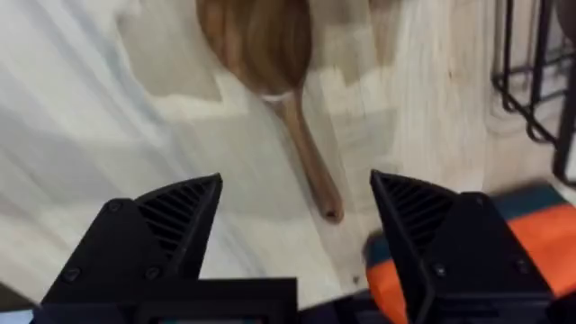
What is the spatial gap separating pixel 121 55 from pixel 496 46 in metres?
0.274

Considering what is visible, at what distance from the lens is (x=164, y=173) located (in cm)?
27.8

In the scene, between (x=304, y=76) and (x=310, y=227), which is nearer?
(x=304, y=76)

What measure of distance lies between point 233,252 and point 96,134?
0.179m

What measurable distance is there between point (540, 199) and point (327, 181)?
22.8 cm

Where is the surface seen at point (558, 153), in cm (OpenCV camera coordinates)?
(16.5, -0.2, 20.3)

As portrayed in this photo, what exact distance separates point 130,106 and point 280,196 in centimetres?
15.0

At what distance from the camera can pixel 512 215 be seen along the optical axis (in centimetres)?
33.7

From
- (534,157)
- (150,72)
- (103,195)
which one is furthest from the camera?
(534,157)

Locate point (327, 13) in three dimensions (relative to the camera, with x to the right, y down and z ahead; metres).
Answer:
(0.024, -0.098, 0.224)

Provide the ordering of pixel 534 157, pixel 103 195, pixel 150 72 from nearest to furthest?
pixel 150 72 → pixel 103 195 → pixel 534 157

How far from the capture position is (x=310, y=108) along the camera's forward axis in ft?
0.865

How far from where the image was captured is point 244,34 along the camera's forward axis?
0.724 feet

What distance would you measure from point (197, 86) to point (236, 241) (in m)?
0.173

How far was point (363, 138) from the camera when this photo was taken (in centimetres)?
28.7

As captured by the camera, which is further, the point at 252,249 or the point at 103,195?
the point at 252,249

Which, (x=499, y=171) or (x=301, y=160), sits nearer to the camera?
(x=301, y=160)

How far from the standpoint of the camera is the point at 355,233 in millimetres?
362

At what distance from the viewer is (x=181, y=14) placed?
210 mm

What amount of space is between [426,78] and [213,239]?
24.9cm

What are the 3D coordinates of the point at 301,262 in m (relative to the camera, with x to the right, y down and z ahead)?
(0.010, 0.121, 0.378)

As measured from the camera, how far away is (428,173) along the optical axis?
1.060 ft

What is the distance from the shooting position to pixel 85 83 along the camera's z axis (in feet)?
0.735
